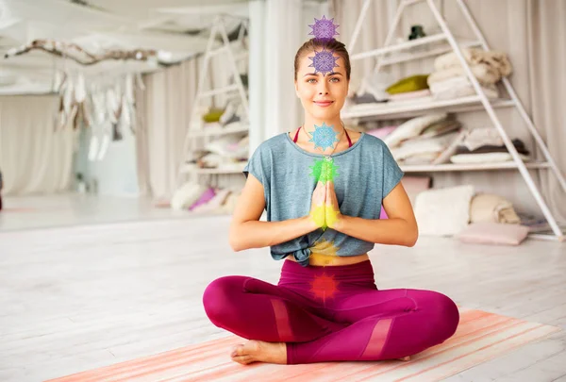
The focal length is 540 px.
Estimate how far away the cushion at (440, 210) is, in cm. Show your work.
Opposite edges: (413, 210), (469, 210)
Actual span ≈ 32.7 cm
Span in pixels = 469 - 413 = 56 px
Depth = focal length × actual span / span in pixels = 540 × 32.7 / 56 = 315.3 cm
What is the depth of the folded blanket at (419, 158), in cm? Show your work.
Opposite edges: (397, 160), (438, 155)
Actual span ≈ 25.7 cm
Span in pixels = √((438 - 397)² + (160 - 155)²) = 41 px
Depth = focal length × actual span / span in pixels = 540 × 25.7 / 41 = 338.5 cm
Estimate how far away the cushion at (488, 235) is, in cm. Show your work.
Opposite edges: (459, 232), (527, 236)
Actual span ≈ 35.2 cm
Span in pixels = √((527 - 459)² + (236 - 232)²) = 68 px
Depth = focal length × actual span / span in pixels = 540 × 35.2 / 68 = 279.5 cm
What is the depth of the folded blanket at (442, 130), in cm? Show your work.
Opposite edges: (417, 138), (461, 125)
Actual span ≈ 29.6 cm
Span in pixels = √((461 - 417)² + (138 - 125)²) = 46 px
Depth = focal length × actual span / span in pixels = 540 × 29.6 / 46 = 347.5 cm
